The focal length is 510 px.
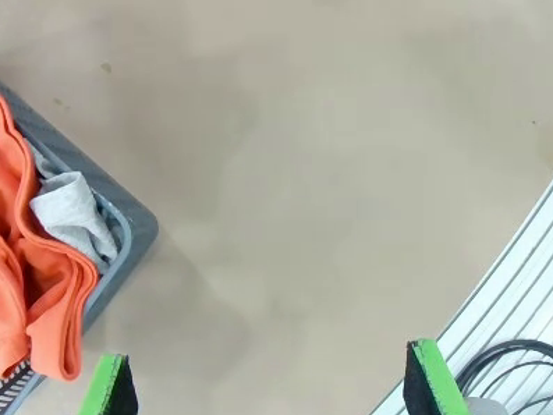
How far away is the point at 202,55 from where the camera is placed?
1.482ft

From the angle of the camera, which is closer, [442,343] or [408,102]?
[408,102]

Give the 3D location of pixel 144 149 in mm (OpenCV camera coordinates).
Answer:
(-123, -54, 454)

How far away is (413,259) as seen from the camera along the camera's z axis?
0.457m

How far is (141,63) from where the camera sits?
1.483 ft

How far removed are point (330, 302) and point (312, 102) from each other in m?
0.185

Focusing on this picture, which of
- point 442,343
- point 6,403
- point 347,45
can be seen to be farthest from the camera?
point 442,343

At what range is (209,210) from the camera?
1.496 feet

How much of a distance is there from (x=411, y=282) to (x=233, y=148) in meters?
0.207

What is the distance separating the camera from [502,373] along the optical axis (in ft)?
1.973

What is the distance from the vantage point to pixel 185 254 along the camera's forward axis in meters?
0.457

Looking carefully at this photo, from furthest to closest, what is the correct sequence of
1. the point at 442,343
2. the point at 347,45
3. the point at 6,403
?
the point at 442,343 → the point at 347,45 → the point at 6,403

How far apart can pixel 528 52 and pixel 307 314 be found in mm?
342

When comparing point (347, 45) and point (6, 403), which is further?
point (347, 45)

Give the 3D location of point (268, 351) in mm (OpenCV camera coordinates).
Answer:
(-8, 135, 460)

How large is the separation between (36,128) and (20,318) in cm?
16.9

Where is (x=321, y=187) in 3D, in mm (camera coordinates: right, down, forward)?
(40, -18, 455)

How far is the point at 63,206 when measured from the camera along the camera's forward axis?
31.4 cm

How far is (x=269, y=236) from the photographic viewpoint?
0.456 meters

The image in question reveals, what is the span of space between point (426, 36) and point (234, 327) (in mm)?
331

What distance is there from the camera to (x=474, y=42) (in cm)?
45.0

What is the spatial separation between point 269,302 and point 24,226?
0.230 metres

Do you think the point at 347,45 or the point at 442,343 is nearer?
the point at 347,45
